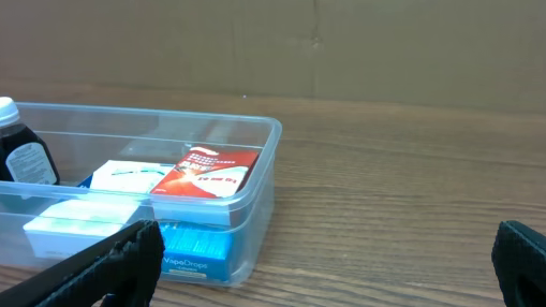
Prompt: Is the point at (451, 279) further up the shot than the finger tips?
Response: No.

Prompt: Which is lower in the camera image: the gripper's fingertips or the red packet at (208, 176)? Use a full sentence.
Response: In the camera image, the gripper's fingertips appear lower than the red packet at (208, 176).

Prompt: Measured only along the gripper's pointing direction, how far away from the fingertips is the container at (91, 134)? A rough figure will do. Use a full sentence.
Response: To be level with the container at (91, 134), the gripper must still advance 263 mm.

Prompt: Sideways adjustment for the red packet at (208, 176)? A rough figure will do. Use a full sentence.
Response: The lateral move that lines the hand up with the red packet at (208, 176) is 104 mm to the left.

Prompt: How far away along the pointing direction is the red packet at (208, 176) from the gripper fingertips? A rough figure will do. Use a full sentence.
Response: Projected onto the approach axis, the distance from the fingertips to the red packet at (208, 176) comes to 189 mm.

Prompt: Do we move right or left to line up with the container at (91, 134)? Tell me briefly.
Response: Measured against the claw, the container at (91, 134) lies left.

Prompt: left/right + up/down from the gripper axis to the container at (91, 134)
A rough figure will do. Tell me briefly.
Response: Go 257 mm to the left and 110 mm down.

